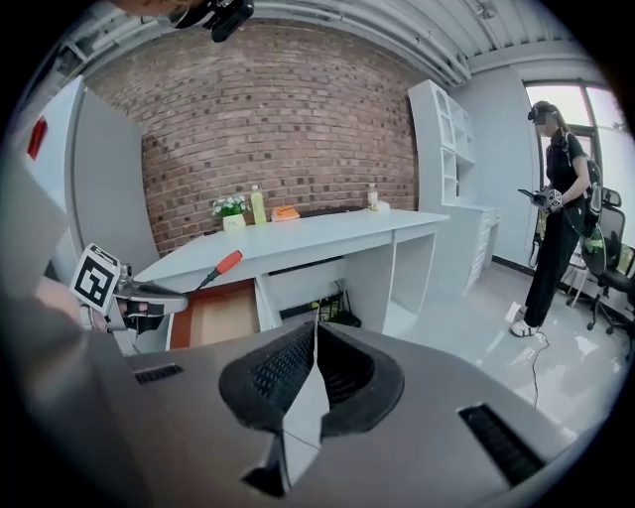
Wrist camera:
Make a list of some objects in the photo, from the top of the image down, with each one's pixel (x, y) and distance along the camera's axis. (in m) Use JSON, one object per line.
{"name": "clear plastic bottle", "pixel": [372, 192], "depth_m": 1.020}
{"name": "yellow-green bottle", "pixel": [257, 200], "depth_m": 0.779}
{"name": "potted white flower plant", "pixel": [231, 209], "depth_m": 0.731}
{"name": "black wire basket", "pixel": [335, 309], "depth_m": 1.112}

